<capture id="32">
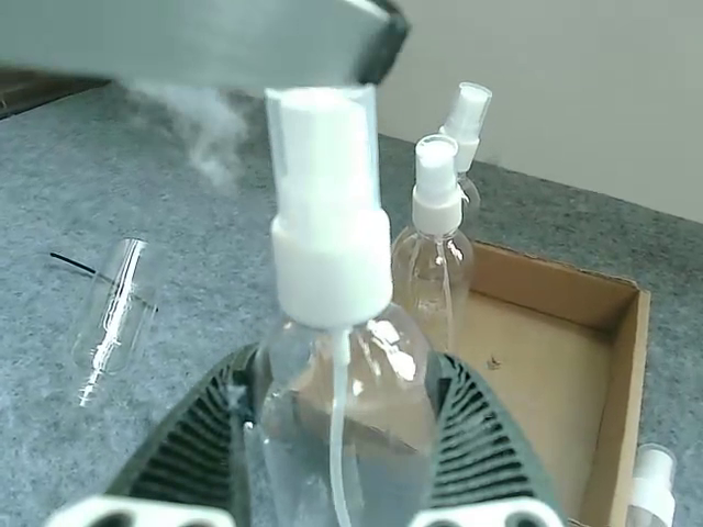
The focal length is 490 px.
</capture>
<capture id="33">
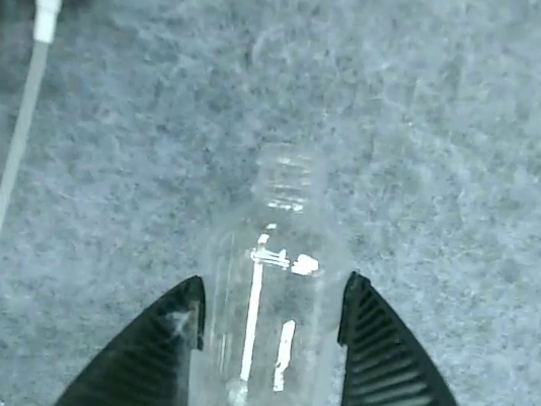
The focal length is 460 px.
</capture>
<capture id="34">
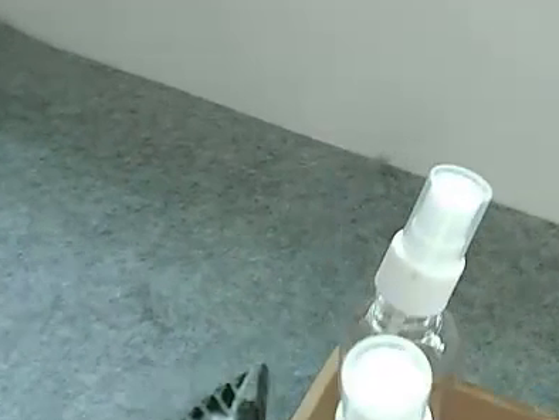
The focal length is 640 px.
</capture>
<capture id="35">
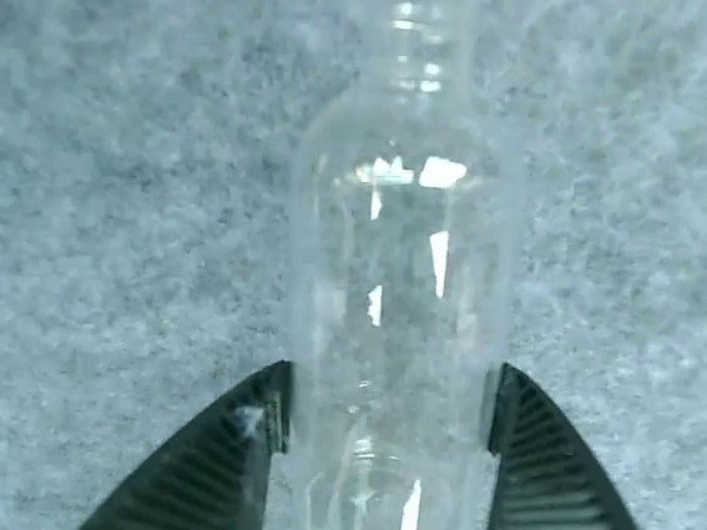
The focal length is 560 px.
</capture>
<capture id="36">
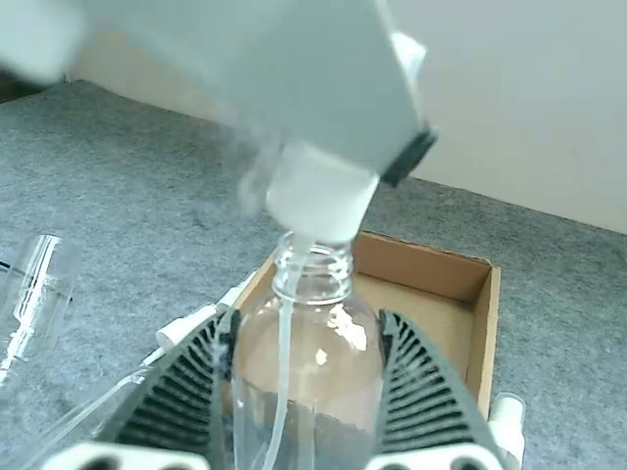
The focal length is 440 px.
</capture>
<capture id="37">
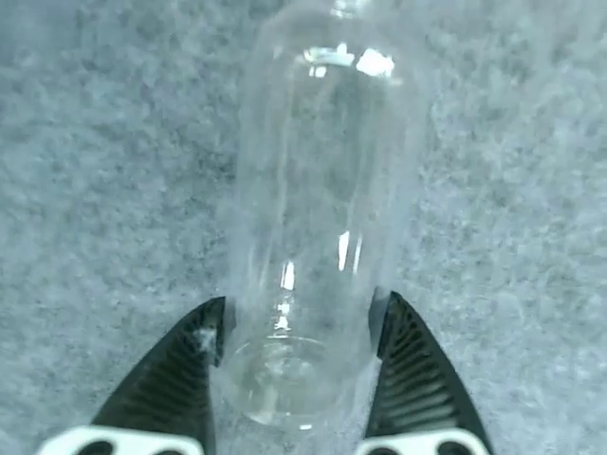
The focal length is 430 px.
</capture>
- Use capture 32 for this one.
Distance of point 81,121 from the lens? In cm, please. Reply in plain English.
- Point 81,121 is at a depth of 57.3 centimetres.
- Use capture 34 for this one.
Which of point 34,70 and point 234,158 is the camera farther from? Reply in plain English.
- Between point 34,70 and point 234,158, the more distant from the lens is point 34,70.
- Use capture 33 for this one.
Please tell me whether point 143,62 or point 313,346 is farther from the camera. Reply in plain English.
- Between point 143,62 and point 313,346, the greater distance from the camera belongs to point 313,346.
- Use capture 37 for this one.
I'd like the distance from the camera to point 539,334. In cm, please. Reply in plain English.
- Measured from the camera, point 539,334 is 14.0 centimetres away.
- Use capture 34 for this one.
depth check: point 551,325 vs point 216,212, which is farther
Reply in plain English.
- Of point 551,325 and point 216,212, the more remote from the camera is point 216,212.
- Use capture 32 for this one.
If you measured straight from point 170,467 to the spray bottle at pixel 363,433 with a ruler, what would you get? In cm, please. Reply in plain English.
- Between point 170,467 and the spray bottle at pixel 363,433, the distance is 3.9 centimetres.
